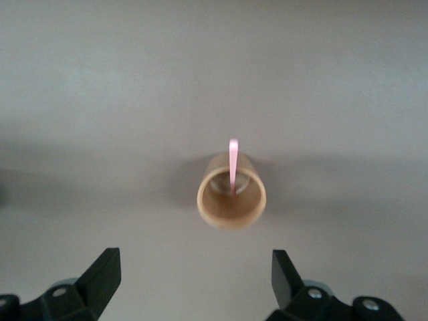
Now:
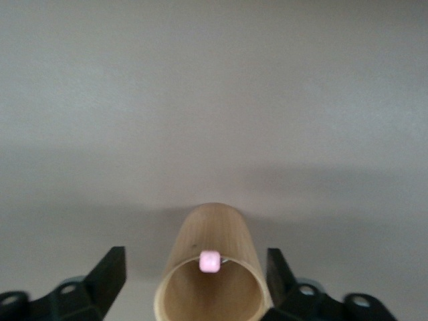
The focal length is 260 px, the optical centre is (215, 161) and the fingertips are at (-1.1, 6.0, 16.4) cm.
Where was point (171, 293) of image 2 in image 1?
[205, 199]
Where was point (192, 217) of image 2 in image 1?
[216, 158]
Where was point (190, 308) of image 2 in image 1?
[217, 210]
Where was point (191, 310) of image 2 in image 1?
[218, 211]
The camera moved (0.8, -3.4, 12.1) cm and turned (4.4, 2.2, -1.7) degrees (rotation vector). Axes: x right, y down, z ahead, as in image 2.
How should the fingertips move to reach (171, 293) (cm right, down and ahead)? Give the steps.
In image 1: (205, 199)
Lens distortion: small
Corrected for the turn = (205, 199) rotated by (-4.4, -2.2, 1.7) degrees = (193, 219)
Shift in y = 219 - 293 = -74 px
Pixels from centre = 219 - 161 = 58 px
Depth = (focal length · move down - pixels from centre · move ahead) / shift = (260 · (-3.4) - 58 · 12.1) / (-74) = (-884 - 701.8) / (-74) = -1585.8 / (-74) = 21.4 cm
Right of the camera ≈ -3.7 cm
Down from the camera ≈ 11.0 cm
From the fingertips = (right, down, depth) - fingertips = (-3.7, 11.0, 21.4) - (-1.1, 6.0, 16.4) = (-2.6, 5.0, 5.0) cm
Between the fingers? no
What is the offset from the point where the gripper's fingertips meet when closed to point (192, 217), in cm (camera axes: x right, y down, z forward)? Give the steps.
In image 1: (216, 158)
Lens distortion: small
Corrected for the turn = (216, 158) rotated by (-4.4, -2.2, 1.7) degrees = (206, 178)
Shift in y = 178 - 217 = -39 px
Pixels from centre = 178 - 161 = 17 px
Depth = (focal length · move down - pixels from centre · move ahead) / shift = (260 · (-3.4) - 17 · 12.1) / (-39) = (-884 - 205.7) / (-39) = -1089.7 / (-39) = 27.9 cm
Right of the camera = (x - centre x) · depth / focal length = (192 - 215) · 27.9 / 260 = -2.5 cm
Down from the camera = (y - centre y) · depth / focal length = (217 - 161) · 27.9 / 260 = 6.0 cm
From the fingertips = (right, down, depth) - fingertips = (-2.5, 6.0, 27.9) - (-1.1, 6.0, 16.4) = (-1.4, 0.0, 11.5) cm
Between the fingers? no
